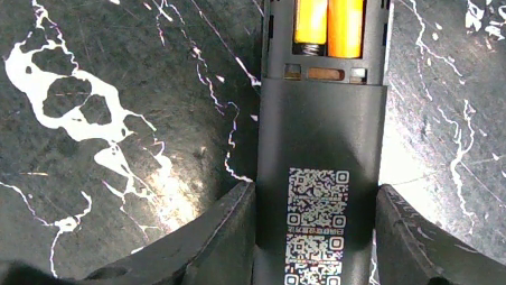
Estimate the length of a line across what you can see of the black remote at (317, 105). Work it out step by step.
Physical span ≈ 3.9 cm
Opposite edges: (261, 102), (385, 110)
Apparent span = sqrt((385 - 261)^2 + (110 - 102)^2) = 124 px
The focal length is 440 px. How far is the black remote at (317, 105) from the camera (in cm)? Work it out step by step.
Distance from the camera = focal length * physical span / apparent span = 440 * 3.9 / 124 = 13.8 cm
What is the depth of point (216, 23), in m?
0.145
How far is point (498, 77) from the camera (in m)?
0.158
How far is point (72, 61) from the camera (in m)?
0.141
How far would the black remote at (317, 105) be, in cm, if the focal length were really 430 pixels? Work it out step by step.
Distance from the camera = focal length * physical span / apparent span = 430 * 3.9 / 124 = 13.5 cm
